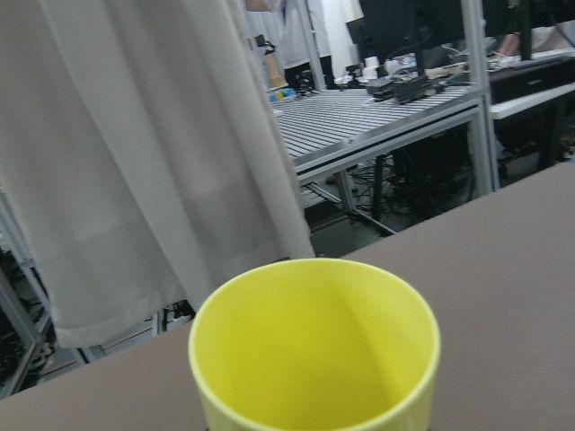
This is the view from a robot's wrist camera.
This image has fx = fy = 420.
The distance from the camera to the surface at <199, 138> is 38.1 inches.
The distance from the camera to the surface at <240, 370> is 5.9 inches.
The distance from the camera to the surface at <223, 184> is 39.4 inches.
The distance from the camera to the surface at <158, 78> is 35.6 inches.
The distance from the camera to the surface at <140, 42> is 34.3 inches.
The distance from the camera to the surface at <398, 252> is 16.1 inches.
